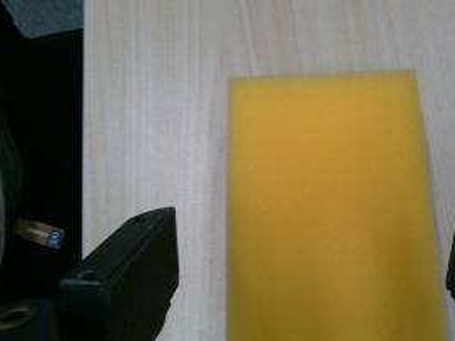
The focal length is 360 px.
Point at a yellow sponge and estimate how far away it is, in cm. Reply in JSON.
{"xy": [335, 335], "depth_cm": 11.2}
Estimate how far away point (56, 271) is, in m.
0.25
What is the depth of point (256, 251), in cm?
11.9
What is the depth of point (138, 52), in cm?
17.7
